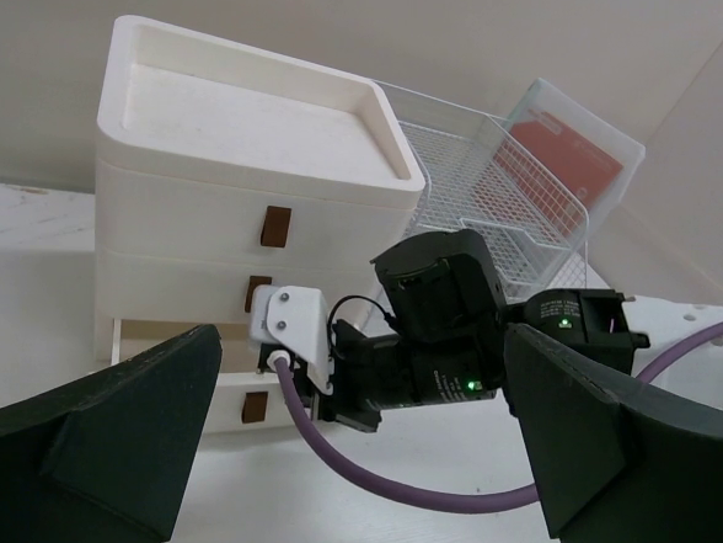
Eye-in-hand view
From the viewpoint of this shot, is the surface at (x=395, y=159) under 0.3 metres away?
no
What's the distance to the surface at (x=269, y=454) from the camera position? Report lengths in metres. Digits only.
0.468
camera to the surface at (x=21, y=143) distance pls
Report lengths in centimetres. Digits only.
64.8
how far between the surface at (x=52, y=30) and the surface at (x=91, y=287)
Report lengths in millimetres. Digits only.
306
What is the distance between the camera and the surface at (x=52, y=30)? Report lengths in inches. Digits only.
22.7
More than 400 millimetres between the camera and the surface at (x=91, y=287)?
yes
